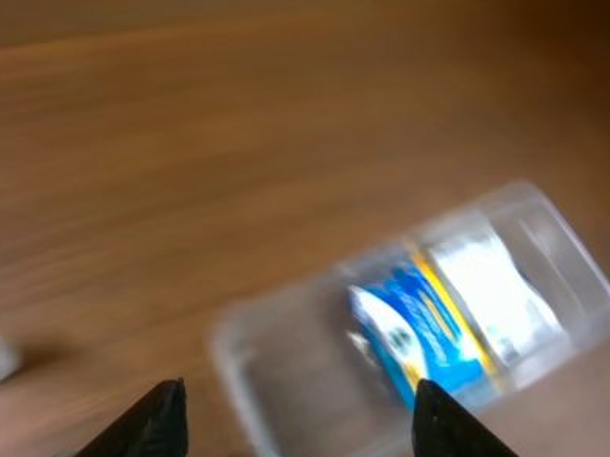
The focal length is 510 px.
Judging from the image, how far is the container at (271, 372) from the point at (195, 369) (centimetres)? Answer in a sentence.
=> The distance separating the container at (271, 372) and the point at (195, 369) is roughly 6.3 centimetres.
Estimate the true distance between the point at (111, 3) and the point at (565, 411). (Unit: centimetres) Answer in a sentence.
=> Taking depth into account, the point at (111, 3) and the point at (565, 411) are 60.0 centimetres apart.
If you measured straight from the point at (602, 137) to the point at (187, 303) with a ruler, what would you get (centimetres)? Answer in a sentence.
=> Going straight from the point at (602, 137) to the point at (187, 303) covers 53.5 centimetres.
Please verify whether the lens is less than 100 centimetres from the point at (602, 137).
=> yes
For this image, determine the depth of the container at (271, 372). (Unit: centimetres) Answer in a sentence.
=> In this image, the depth of the container at (271, 372) is roughly 42.5 centimetres.
Which has the lower depth value, the point at (111, 3) or the point at (195, 369)? Answer in a sentence.
=> Of the two, the point at (111, 3) and the point at (195, 369), the one nearest the camera is the point at (195, 369).
